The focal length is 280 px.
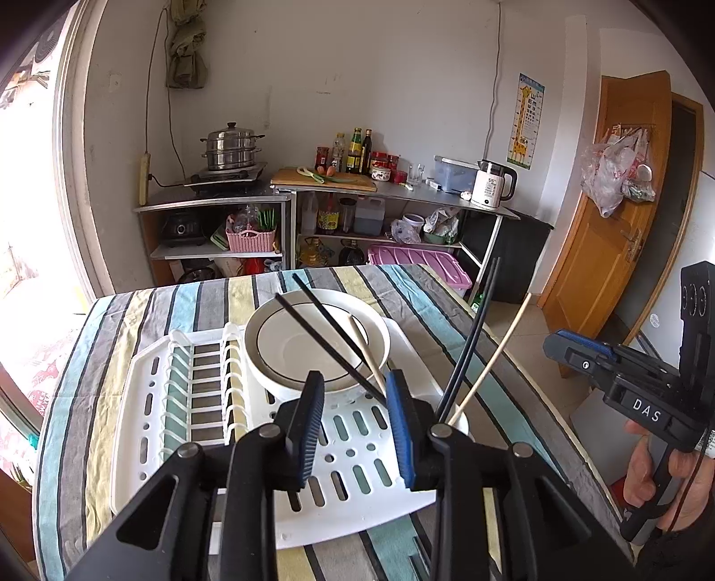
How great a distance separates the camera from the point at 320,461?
241 mm

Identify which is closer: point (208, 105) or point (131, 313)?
point (131, 313)

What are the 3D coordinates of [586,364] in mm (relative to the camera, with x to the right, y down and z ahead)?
(157, 38, 132)

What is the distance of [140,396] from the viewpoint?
25.2cm

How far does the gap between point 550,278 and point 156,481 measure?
2.34m

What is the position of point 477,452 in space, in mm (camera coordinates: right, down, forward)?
(37, 43, 67)

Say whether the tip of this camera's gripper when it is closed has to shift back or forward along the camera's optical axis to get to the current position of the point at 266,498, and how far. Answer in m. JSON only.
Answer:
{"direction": "back", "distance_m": 0.080}

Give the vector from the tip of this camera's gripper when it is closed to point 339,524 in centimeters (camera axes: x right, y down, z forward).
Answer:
(-1.2, 15.6, 5.5)

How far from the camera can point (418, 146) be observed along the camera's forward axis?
1337 mm

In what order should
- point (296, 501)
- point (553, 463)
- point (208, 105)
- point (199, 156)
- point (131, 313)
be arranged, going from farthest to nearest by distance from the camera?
point (199, 156)
point (208, 105)
point (131, 313)
point (553, 463)
point (296, 501)

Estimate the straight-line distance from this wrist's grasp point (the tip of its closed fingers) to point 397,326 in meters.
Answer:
0.28

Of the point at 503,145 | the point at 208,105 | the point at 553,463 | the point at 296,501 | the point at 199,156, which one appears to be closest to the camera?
the point at 296,501

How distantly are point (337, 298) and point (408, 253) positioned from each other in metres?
1.29

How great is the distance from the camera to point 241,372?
30.8 centimetres

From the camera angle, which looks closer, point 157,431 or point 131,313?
point 157,431

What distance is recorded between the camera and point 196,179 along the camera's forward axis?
0.93 meters

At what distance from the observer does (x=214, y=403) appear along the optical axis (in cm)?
27.4

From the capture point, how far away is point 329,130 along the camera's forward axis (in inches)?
49.01

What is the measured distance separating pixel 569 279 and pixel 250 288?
199.2 cm

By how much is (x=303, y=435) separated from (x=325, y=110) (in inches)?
60.88

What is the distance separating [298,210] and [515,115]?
1516 millimetres

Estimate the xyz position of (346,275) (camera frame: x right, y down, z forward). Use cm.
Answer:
(-1.3, -6.2, 53.1)

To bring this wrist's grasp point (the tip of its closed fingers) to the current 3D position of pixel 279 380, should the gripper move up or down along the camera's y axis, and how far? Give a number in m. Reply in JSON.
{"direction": "down", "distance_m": 0.031}

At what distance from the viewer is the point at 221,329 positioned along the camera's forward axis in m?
0.36

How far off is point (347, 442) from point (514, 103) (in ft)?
6.53

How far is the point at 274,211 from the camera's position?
43.14 inches
